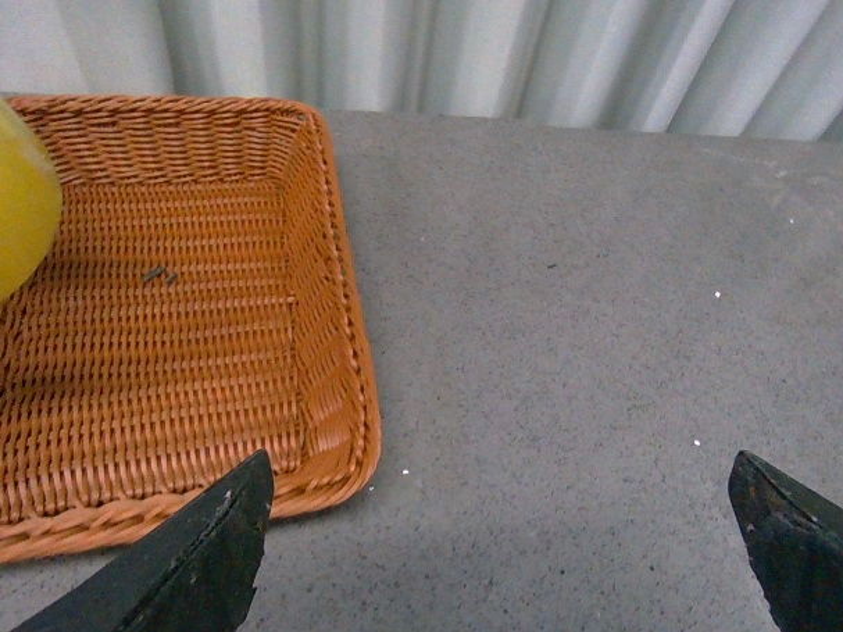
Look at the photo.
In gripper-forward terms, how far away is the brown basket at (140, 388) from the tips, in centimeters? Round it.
20 centimeters
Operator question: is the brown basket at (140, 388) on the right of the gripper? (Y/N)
N
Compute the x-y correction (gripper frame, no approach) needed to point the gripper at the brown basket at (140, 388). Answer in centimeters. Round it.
left: 19 centimeters and down: 12 centimeters
